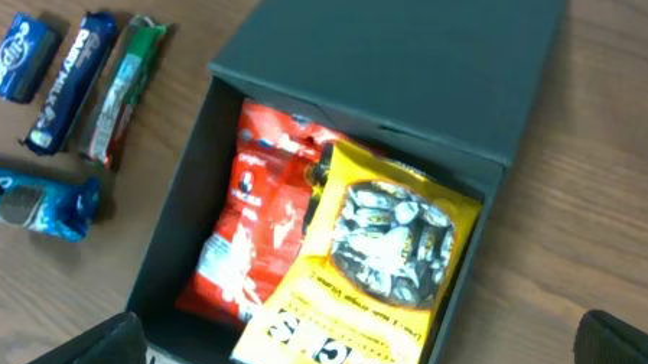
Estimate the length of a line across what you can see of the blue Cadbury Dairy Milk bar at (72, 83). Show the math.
True size ~ 13.7 cm
Edge pixels: (39, 153), (107, 13)
Size in the image = sqrt((107 - 39)**2 + (153 - 13)**2) = 156 px
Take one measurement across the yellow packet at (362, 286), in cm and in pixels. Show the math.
True size ~ 9.2 cm
Edge pixels: (298, 255), (431, 321)
Size in the image = sqrt((431 - 298)**2 + (321 - 255)**2) = 148 px
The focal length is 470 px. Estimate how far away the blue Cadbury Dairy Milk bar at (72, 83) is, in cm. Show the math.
Distance = focal length * true size / size in the image = 470 * 13.7 / 156 = 41.3 cm
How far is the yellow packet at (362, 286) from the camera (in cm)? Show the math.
Distance = focal length * true size / size in the image = 470 * 9.2 / 148 = 29.2 cm
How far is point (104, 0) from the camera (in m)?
0.431
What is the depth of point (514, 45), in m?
0.305
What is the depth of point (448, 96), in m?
0.283
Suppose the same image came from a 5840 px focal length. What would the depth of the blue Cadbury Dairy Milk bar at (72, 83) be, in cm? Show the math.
Distance = focal length * true size / size in the image = 5840 * 13.7 / 156 = 512.9 cm
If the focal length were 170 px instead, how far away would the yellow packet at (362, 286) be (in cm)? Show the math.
Distance = focal length * true size / size in the image = 170 * 9.2 / 148 = 10.6 cm
